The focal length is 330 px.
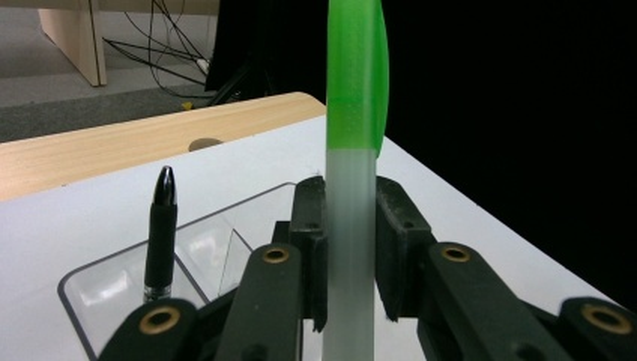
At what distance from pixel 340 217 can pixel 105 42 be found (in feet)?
7.105

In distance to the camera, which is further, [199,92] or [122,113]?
[199,92]

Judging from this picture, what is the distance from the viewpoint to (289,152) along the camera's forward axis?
406 millimetres

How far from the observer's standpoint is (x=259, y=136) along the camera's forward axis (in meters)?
0.413

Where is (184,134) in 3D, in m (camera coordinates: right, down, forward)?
(-0.166, -0.057, 0.402)

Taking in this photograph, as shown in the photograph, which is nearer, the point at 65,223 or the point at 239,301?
the point at 239,301

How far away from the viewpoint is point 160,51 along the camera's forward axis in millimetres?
1844

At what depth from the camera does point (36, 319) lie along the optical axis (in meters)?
0.199

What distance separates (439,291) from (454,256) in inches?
0.44

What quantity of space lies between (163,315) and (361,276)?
0.048 meters

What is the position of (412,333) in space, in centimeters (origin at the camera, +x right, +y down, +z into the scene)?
(7.9, 12.8, 27.3)

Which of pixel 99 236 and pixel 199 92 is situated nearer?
pixel 99 236

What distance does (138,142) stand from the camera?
14.54 inches

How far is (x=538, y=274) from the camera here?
0.381 metres

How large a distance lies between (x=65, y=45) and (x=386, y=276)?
1986 millimetres

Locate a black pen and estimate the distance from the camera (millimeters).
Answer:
(160,232), 140 millimeters

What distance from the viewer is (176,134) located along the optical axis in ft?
1.305

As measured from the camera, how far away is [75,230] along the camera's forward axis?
24.7 centimetres
